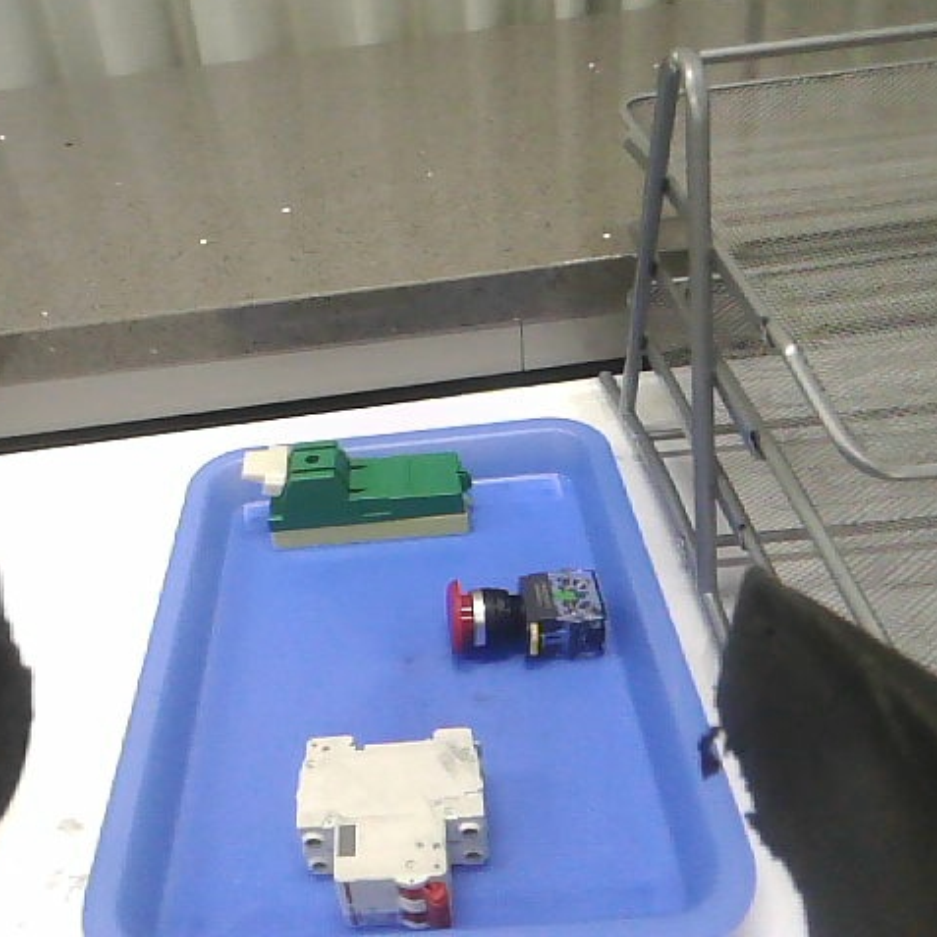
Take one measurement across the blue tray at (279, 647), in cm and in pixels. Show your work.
Real span ≈ 25.5 cm
Edges: (142, 678), (690, 678)
Span in the image = 690 - 142 = 548 px
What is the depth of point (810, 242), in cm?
48.6
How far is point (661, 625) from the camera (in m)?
0.455
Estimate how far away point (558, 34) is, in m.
1.075
